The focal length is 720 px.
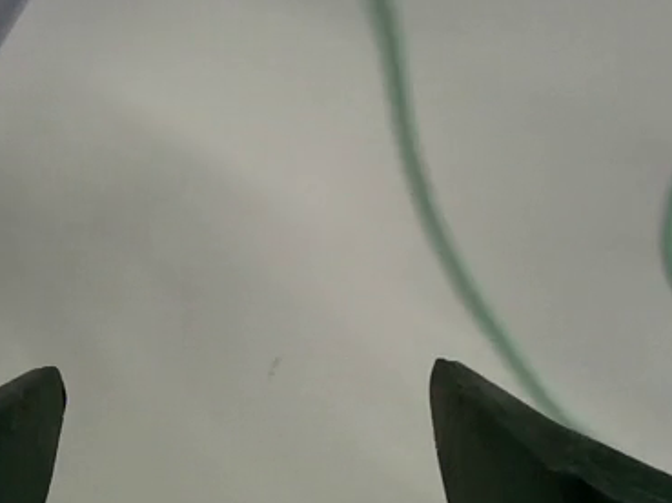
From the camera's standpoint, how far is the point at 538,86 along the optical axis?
364 mm

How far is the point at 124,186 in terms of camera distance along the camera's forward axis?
48.6cm

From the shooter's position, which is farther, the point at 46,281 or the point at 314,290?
the point at 46,281

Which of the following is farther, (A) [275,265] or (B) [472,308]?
(A) [275,265]

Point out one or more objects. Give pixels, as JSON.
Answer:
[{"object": "thin pale green cord", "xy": [405, 135]}]

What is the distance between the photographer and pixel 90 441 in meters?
0.428

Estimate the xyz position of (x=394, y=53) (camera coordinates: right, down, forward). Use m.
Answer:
(0.032, -0.110, 0.412)

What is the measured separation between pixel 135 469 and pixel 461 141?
0.257 meters

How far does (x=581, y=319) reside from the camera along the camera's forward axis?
0.318 metres

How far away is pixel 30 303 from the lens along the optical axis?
19.51 inches

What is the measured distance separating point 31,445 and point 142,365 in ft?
1.026

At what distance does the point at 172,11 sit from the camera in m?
0.520

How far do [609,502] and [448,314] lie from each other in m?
0.271

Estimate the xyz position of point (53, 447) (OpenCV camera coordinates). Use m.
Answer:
(-0.056, 0.039, 0.137)

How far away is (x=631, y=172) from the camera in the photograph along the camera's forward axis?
0.329m

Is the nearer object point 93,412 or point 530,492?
point 530,492

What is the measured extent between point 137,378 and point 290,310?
0.112m

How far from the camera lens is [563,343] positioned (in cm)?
31.9
